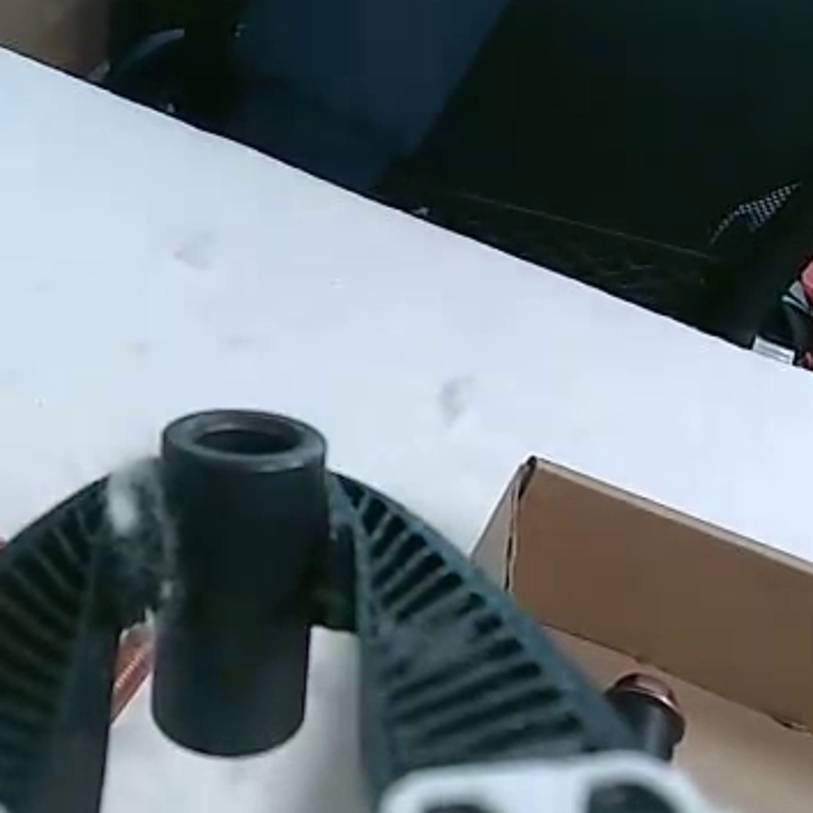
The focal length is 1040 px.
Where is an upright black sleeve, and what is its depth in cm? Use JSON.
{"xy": [240, 576], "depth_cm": 11.6}
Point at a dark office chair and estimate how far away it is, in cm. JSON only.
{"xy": [558, 38], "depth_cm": 56.2}
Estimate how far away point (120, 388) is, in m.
0.323
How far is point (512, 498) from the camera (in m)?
0.258
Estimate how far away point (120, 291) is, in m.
0.364
